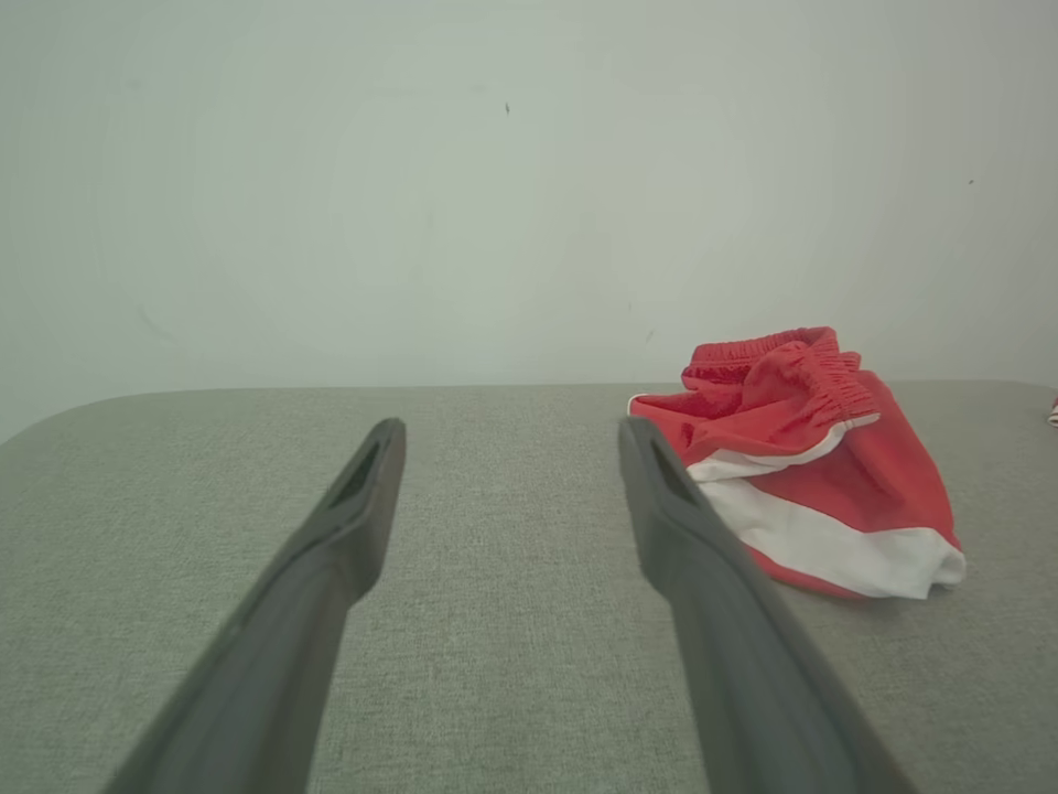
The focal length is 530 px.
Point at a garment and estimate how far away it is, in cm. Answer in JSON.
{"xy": [797, 463], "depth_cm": 28.7}
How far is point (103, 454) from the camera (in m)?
0.378
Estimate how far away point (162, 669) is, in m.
0.226
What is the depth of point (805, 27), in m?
0.532
